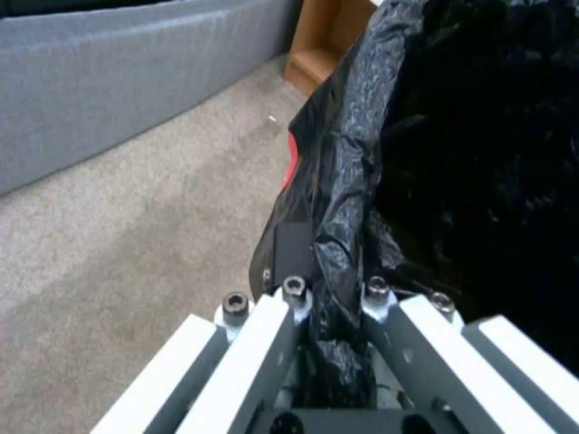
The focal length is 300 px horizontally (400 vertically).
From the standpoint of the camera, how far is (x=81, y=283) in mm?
412

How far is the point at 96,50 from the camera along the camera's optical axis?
440 millimetres

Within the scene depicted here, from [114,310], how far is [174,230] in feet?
0.449

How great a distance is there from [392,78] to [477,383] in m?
0.088

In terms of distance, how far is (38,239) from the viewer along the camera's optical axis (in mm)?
421

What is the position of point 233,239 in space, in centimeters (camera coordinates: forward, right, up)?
(54.9, -10.6, -3.1)

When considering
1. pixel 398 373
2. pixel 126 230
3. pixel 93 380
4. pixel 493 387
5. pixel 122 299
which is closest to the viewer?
pixel 493 387

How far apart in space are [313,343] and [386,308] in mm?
26

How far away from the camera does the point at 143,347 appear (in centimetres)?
40.1

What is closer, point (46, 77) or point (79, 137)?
point (46, 77)

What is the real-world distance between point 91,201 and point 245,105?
42.5cm

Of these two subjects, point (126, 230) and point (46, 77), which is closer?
point (46, 77)

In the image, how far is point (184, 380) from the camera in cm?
7.1

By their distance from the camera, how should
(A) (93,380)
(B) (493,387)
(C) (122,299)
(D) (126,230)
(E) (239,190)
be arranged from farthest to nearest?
(E) (239,190) → (D) (126,230) → (C) (122,299) → (A) (93,380) → (B) (493,387)

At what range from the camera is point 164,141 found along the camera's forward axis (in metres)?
0.611

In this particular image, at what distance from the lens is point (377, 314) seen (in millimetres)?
97

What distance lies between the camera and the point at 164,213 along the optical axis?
0.523m

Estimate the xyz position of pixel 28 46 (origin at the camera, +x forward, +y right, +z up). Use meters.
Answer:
(0.369, -0.333, 0.162)

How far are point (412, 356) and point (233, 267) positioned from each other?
1.503 ft

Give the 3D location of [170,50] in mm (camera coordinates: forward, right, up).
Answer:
(558, -227, 238)

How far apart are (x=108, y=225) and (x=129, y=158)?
125mm

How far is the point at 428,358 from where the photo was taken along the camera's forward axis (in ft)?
0.248

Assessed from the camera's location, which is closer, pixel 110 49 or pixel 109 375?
pixel 109 375
